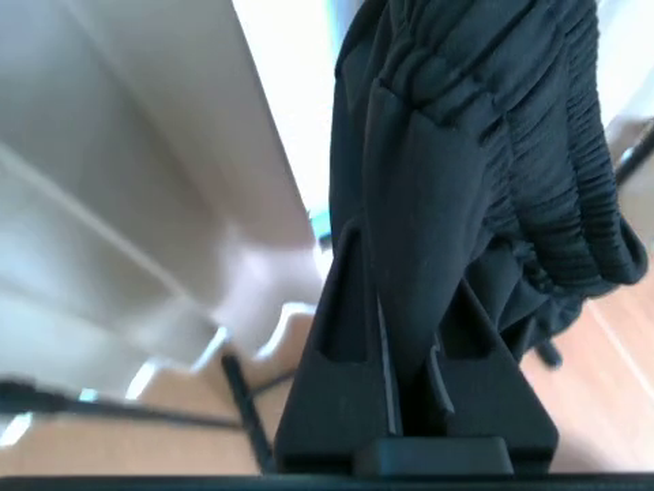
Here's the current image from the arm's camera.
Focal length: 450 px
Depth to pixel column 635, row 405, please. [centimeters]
around 105.1 cm
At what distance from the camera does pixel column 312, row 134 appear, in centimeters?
around 60.2 cm
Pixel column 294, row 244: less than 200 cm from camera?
yes
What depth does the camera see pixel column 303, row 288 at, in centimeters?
around 108.3 cm
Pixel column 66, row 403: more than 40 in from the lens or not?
no
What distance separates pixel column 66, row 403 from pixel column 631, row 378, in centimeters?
around 121.9 cm
